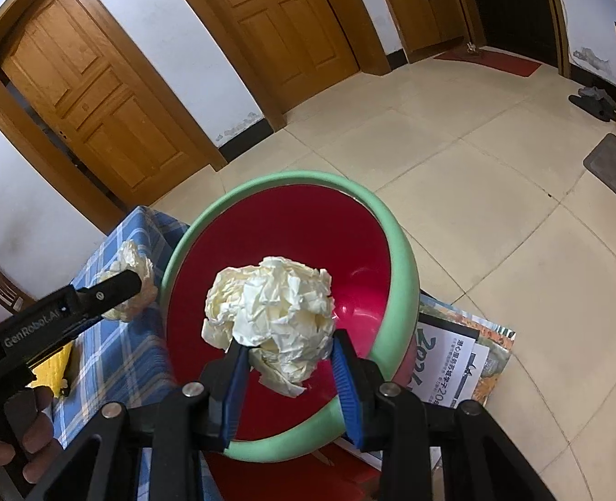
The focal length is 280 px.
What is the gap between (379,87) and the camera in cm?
155.3

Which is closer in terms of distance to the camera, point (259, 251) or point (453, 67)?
point (259, 251)

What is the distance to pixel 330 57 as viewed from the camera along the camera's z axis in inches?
67.40

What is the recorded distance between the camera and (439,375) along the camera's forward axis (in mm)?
316

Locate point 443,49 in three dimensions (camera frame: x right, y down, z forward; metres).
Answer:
(1.126, -1.641, 1.638)

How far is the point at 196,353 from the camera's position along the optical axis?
0.897 ft

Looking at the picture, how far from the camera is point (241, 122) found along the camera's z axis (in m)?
1.57

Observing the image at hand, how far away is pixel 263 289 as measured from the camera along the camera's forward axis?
0.11m

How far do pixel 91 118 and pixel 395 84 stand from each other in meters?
2.03

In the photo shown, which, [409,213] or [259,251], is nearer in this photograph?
[259,251]

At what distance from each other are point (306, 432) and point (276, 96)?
2.01 metres

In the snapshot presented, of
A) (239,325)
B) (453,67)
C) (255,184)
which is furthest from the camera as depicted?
(453,67)

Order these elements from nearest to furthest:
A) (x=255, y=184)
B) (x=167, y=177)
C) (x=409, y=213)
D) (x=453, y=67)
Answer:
(x=255, y=184), (x=409, y=213), (x=453, y=67), (x=167, y=177)

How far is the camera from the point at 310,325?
106mm

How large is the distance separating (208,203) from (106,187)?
1.03 m

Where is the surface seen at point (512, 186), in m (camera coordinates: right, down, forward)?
(0.699, -0.226, 0.750)

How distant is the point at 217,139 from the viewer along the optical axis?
157.9 centimetres

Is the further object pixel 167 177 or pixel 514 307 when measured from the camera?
pixel 167 177

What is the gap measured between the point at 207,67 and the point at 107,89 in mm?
715

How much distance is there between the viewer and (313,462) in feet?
0.91

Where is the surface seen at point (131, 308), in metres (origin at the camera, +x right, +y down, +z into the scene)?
(-0.132, 0.042, 0.176)

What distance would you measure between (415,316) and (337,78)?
216.3 centimetres

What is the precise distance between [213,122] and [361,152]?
0.92 meters
